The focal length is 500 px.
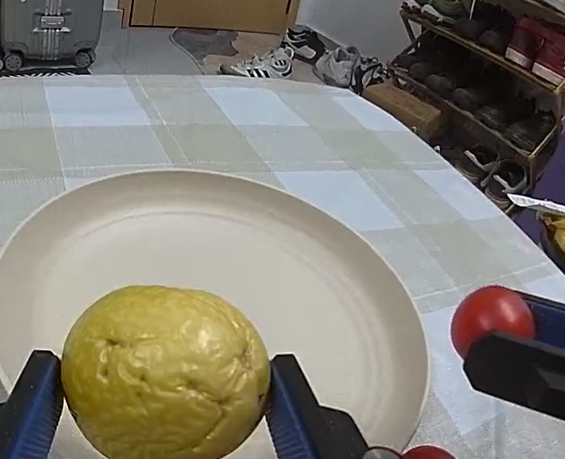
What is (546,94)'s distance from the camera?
140.0cm

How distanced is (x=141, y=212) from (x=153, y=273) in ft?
0.134

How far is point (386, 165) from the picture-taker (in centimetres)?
43.4

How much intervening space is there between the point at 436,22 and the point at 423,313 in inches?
58.57

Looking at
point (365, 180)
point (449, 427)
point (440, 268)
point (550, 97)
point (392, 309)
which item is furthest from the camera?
point (550, 97)

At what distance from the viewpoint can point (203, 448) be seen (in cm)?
9.6

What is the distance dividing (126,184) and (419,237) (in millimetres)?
209

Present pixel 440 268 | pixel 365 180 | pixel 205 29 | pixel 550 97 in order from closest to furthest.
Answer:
1. pixel 440 268
2. pixel 365 180
3. pixel 550 97
4. pixel 205 29

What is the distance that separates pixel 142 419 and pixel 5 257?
0.432ft

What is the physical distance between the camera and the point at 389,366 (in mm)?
230

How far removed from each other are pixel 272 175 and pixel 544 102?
4.641 ft

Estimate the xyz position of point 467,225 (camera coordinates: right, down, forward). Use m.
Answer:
(0.155, -0.004, 0.393)

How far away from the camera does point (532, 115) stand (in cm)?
141.6

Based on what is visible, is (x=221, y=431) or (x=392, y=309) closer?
(x=221, y=431)

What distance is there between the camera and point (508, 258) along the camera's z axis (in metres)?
0.373

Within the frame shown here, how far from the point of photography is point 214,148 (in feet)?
1.209

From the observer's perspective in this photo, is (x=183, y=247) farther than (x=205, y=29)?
No

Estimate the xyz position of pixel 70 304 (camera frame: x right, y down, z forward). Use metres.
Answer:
(-0.094, 0.034, 0.206)

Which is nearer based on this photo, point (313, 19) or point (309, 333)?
point (309, 333)

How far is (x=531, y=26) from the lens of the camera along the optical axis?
1.257 metres

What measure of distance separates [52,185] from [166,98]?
6.73 inches

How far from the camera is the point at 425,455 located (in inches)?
6.97

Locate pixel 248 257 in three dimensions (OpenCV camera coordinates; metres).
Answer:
(-0.018, 0.015, 0.269)
